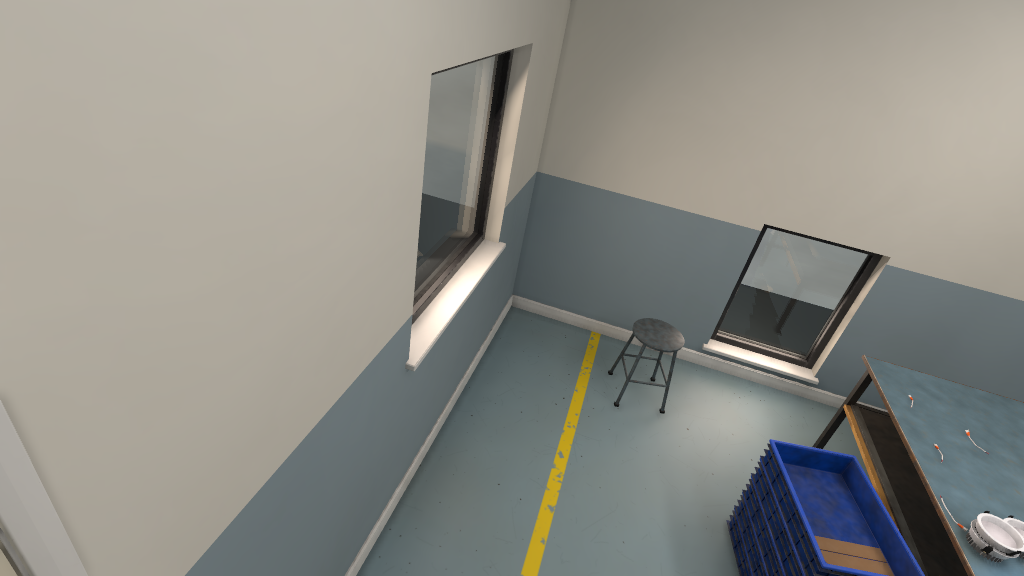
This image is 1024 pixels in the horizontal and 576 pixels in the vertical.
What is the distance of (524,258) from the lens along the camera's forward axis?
382.3cm

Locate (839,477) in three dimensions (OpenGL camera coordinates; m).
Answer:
(1.520, -0.879, -2.394)

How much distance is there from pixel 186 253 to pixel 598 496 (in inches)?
94.59

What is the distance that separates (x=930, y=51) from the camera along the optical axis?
2586 millimetres

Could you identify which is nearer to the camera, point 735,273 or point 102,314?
point 102,314

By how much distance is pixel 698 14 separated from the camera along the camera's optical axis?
2793mm

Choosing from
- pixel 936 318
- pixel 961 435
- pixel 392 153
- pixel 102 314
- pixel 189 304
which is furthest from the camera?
pixel 936 318

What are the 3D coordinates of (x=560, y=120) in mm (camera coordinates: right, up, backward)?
(308, 1062, -3272)

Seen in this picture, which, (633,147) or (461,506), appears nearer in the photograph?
(461,506)

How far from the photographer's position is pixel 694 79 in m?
2.946

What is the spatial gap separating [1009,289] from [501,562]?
127.84 inches

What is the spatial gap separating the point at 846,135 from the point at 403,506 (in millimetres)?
3059

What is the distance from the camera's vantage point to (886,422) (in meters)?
2.854

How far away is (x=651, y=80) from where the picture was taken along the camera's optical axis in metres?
3.013

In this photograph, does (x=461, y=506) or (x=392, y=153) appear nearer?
(x=392, y=153)

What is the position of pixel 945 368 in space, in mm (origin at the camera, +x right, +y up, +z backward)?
(2784, -517, -3313)

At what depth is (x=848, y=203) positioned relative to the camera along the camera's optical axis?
3021mm

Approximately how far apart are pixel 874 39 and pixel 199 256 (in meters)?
3.196

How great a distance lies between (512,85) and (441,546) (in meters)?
2.197

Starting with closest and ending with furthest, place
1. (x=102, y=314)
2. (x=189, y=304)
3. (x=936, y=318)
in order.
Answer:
(x=102, y=314) → (x=189, y=304) → (x=936, y=318)

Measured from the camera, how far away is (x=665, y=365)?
3.731 metres

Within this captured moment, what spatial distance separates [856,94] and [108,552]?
3.475 metres

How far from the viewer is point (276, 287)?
41.84 inches
